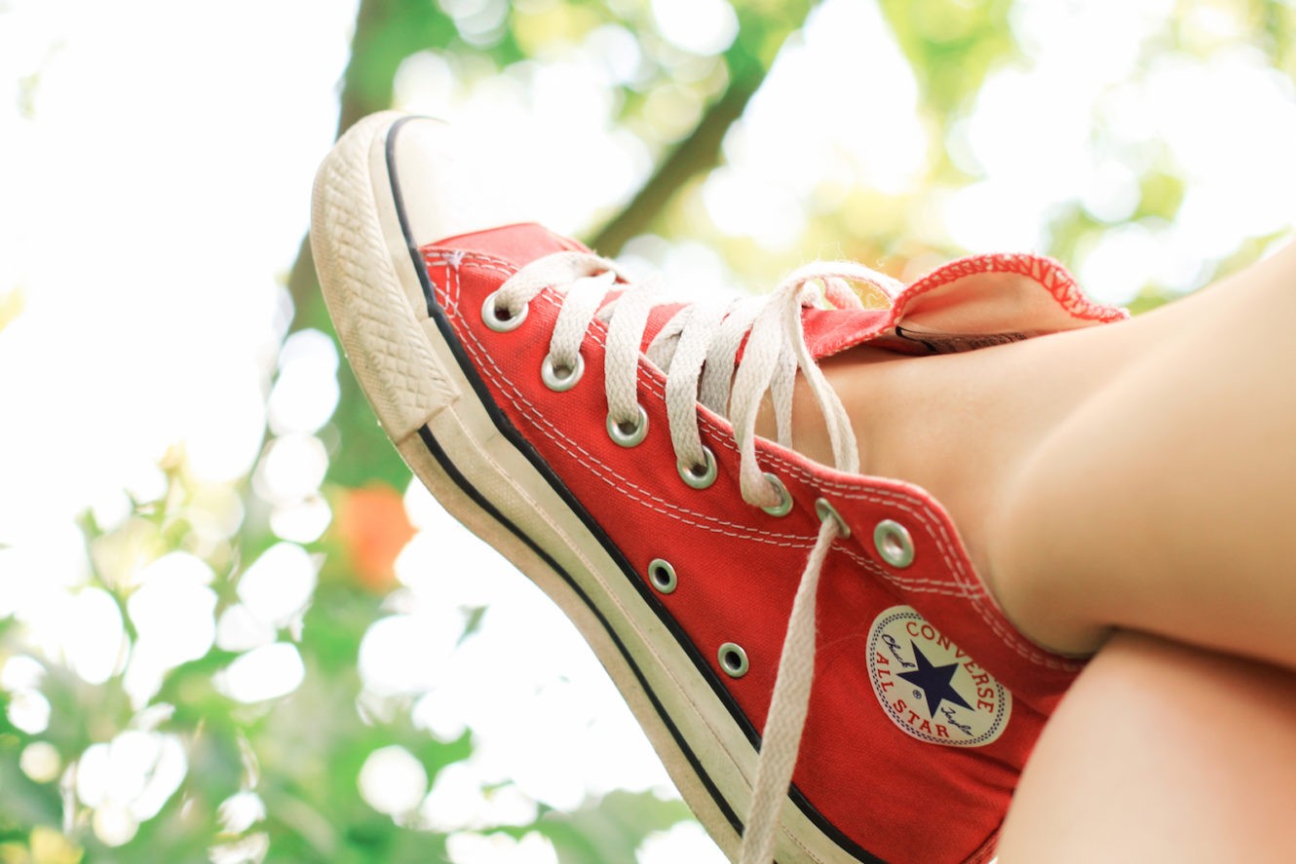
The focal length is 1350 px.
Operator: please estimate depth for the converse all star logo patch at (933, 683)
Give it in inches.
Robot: 14.3 inches from the camera.
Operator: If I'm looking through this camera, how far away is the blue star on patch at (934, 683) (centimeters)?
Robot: It's 36.3 centimeters away.
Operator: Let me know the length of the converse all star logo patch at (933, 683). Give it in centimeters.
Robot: Estimated 4.5 centimeters.
